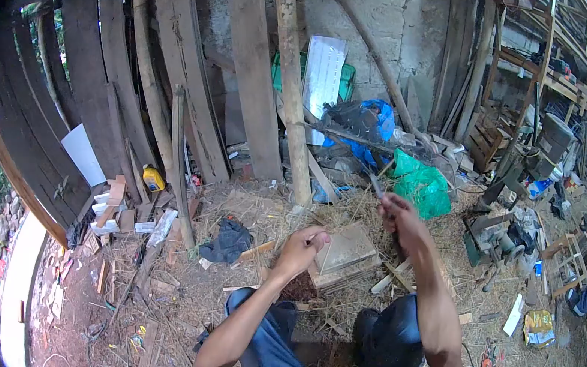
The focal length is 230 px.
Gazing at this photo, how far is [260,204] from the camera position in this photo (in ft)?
3.966

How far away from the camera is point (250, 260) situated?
38.41 inches

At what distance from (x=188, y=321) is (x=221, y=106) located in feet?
4.036

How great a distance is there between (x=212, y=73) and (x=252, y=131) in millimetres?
528

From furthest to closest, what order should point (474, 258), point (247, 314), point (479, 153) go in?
point (479, 153), point (474, 258), point (247, 314)

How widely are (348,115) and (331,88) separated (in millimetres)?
251

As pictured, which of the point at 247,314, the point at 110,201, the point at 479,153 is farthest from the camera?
the point at 479,153

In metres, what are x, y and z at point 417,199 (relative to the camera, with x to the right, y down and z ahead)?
(0.563, 0.069, 0.946)

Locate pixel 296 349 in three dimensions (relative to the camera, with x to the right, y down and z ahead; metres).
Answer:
(-0.002, 0.647, 0.737)

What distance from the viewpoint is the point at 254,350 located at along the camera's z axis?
15.04 inches

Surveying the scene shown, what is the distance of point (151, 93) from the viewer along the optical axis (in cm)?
98.7

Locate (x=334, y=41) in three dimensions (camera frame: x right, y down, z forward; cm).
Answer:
(22.8, -86.6, 119.4)

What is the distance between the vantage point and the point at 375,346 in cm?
62.0

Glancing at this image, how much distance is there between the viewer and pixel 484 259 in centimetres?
76.4

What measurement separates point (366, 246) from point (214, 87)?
1.266 meters

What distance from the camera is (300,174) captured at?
104.9 cm

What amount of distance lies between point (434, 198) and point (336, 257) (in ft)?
1.921

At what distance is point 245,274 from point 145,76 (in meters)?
1.107

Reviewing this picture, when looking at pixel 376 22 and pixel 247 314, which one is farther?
pixel 376 22

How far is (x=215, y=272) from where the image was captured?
0.949m

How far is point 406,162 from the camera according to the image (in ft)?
3.263

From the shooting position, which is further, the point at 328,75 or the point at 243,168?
the point at 243,168

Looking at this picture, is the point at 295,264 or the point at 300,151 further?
the point at 300,151
